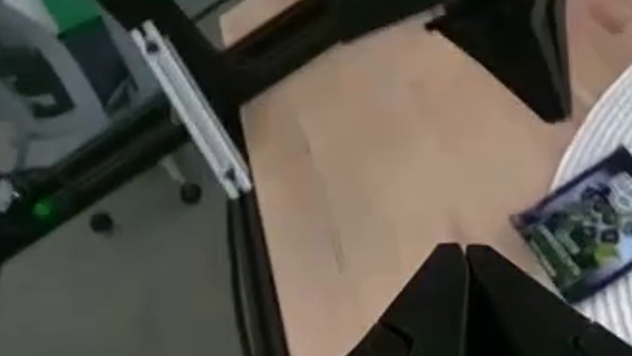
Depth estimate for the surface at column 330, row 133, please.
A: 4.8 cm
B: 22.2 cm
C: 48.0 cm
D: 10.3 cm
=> C: 48.0 cm
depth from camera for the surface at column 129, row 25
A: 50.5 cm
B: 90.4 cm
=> A: 50.5 cm
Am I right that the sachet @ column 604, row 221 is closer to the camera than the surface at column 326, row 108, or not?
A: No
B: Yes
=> B: Yes
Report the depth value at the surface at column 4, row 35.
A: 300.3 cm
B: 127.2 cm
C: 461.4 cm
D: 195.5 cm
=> D: 195.5 cm
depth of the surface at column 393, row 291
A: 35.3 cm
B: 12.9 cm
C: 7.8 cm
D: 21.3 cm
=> A: 35.3 cm
